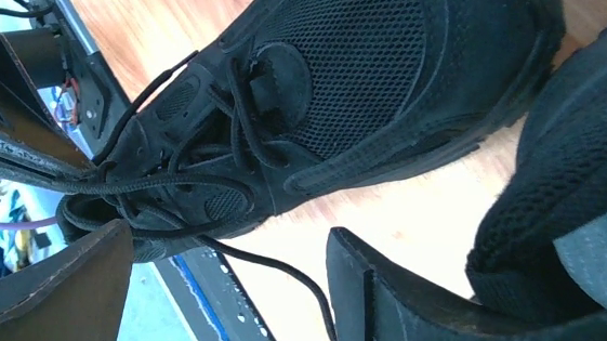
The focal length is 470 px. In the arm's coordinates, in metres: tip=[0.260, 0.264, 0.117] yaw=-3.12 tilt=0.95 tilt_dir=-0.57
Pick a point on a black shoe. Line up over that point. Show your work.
Black shoe: pixel (380, 61)
Going straight down, the gripper lands at: (324, 190)
Offset right in the image ≈ 0.024 m
Offset up in the image ≈ 0.051 m
Image right, in the arm's axes = (cos(yaw), sin(yaw)) = (cos(-3.12), sin(-3.12)) = (-1.000, -0.022)
Image up, in the arm's axes = (-sin(yaw), cos(yaw)) = (0.022, -1.000)
Move = offset right × image right + offset up × image up = 0.024 × (-1.000, -0.022) + 0.051 × (0.022, -1.000) = (-0.023, -0.052) m
New position = tip + move = (0.260, 0.264) + (-0.023, -0.052) = (0.237, 0.212) m
Distance to move = √((-0.023)² + (-0.052)²) = 0.057 m
Already lined up (within 0.02 m)? 0.057 ≥ 0.02, so no
